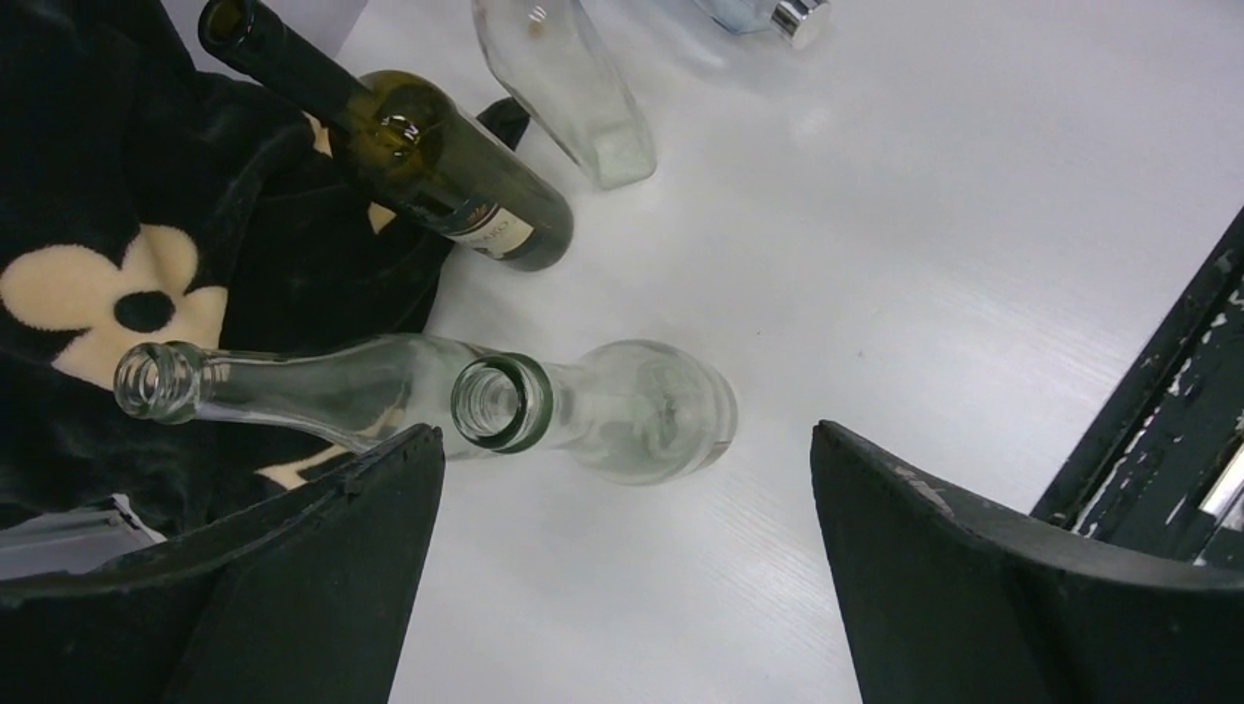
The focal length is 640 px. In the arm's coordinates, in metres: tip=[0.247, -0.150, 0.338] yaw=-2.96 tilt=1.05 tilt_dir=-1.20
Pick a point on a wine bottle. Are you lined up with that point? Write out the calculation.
Wine bottle: at (637, 409)
Where the gripper would land if lowered vertically: (769, 437)
Gap right in the image ≈ -0.038 m
Gap up in the image ≈ 0.012 m
Image right, in the arm's axes = (cos(yaw), sin(yaw)) = (cos(-2.96), sin(-2.96)) = (-0.984, -0.181)
Image up, in the arm's axes = (-sin(yaw), cos(yaw)) = (0.181, -0.984)
Move = gap right × image right + gap up × image up = -0.038 × (-0.984, -0.181) + 0.012 × (0.181, -0.984) = (0.040, -0.005) m
New position = tip + move = (0.247, -0.150) + (0.040, -0.005) = (0.287, -0.155) m
Distance to move = √(0.040² + (-0.005)²) = 0.040 m
Lined up (within 0.02 m)? 0.040 ≥ 0.02, so no
